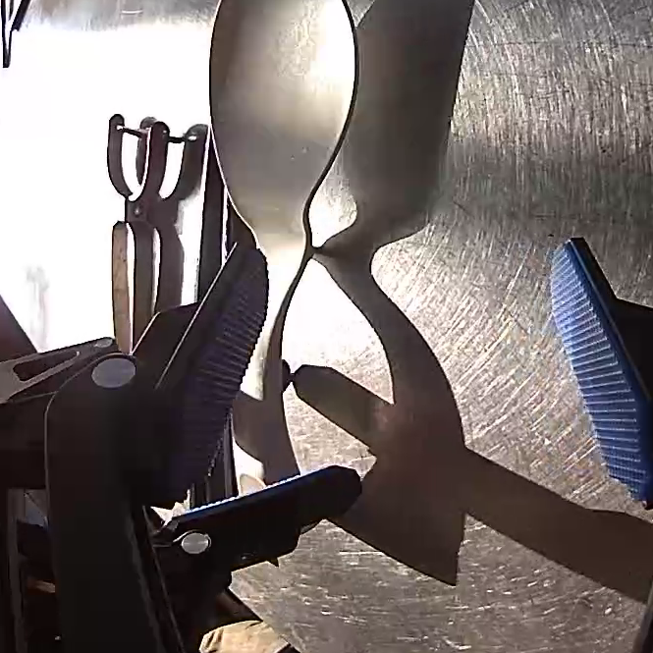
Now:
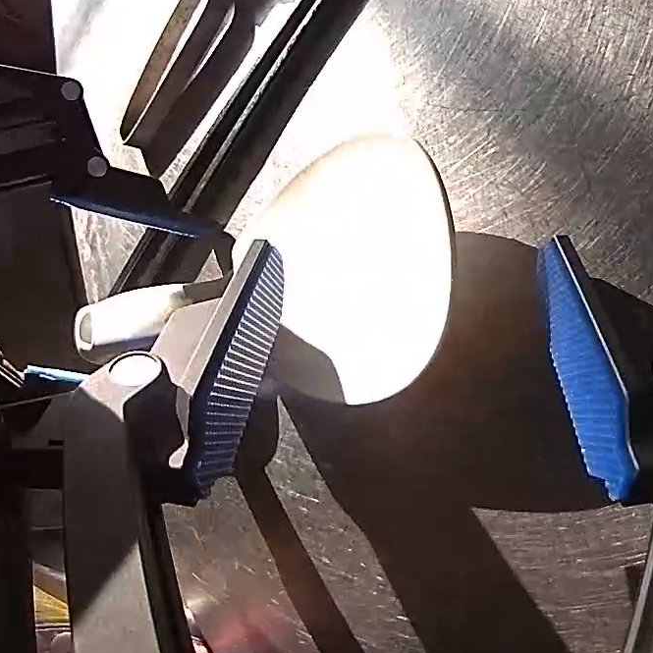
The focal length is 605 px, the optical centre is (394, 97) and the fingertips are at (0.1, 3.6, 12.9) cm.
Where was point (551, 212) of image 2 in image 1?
[451, 245]
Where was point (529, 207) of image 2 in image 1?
[435, 251]
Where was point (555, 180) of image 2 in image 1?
[441, 221]
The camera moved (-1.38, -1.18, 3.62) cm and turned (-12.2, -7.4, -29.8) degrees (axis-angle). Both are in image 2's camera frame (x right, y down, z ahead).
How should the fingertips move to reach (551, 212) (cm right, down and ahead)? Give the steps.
Match in image 1: (451, 245)
Lens distortion: too large to triangulate
Depth ≈ 14.2 cm
Right of the camera ≈ 3.8 cm
Down from the camera ≈ 2.8 cm
From the fingertips = (right, down, depth) - fingertips = (3.8, 2.8, 14.2) - (0.1, 3.6, 12.9) = (3.7, -0.8, 1.3) cm
Would closing now pinch that exact spot? maybe
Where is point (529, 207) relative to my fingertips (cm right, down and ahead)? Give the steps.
Match in image 1: (435, 251)
Lens distortion: small
With the camera's turn undone = (435, 251) rotated by (12.2, 7.4, 29.8) degrees = (460, 145)
Disparity in x = 460 - 529 = -69 px
Pixels from centre = 460 - 394 = 66 px
Depth = (focal length × move right - pixels from centre × move ahead) / disparity = (605 × (-1.38) - 66 × 3.62) / (-69) = (-834.9 - 238.92) / (-69) = -1073.82 / (-69) = 15.6 cm
Right of the camera ≈ 3.6 cm
Down from the camera ≈ 2.9 cm
From the fingertips = (right, down, depth) - fingertips = (3.6, 2.9, 15.6) - (0.1, 3.6, 12.9) = (3.5, -0.7, 2.7) cm
Would closing now pinch that exact spot? no
